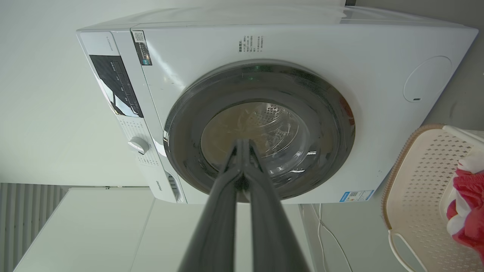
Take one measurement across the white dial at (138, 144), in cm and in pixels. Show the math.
Physical span: about 5.3 cm
Edge pixels: (130, 140), (147, 150)
Span in pixels = sqrt((147 - 130)^2 + (150 - 140)^2) = 20 px
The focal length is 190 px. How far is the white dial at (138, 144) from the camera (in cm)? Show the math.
Distance = focal length * physical span / span in pixels = 190 * 5.3 / 20 = 50.4 cm
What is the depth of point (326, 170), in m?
0.549
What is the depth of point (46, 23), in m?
0.918
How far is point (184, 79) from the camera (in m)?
0.404
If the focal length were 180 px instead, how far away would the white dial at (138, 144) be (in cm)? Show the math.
Distance = focal length * physical span / span in pixels = 180 * 5.3 / 20 = 47.7 cm
